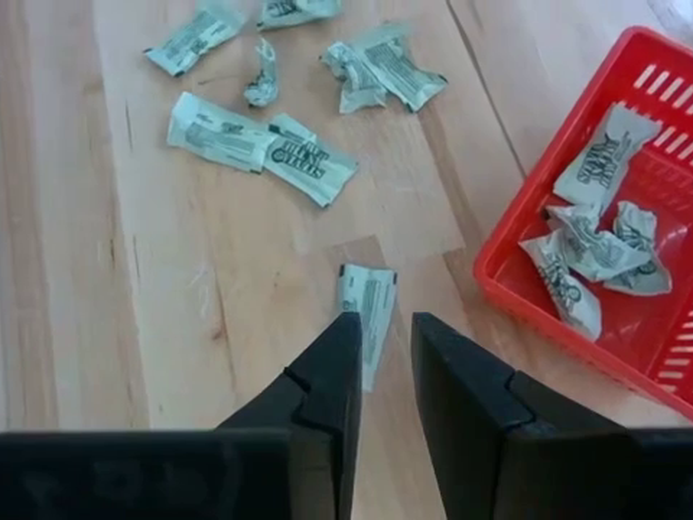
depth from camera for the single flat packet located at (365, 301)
23.9 centimetres
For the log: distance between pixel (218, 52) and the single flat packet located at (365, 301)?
18.2 centimetres
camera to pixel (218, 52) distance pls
29.2 centimetres
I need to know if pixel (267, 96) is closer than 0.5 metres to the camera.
yes
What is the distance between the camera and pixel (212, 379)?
23.3 centimetres
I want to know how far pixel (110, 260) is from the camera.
25.4 centimetres
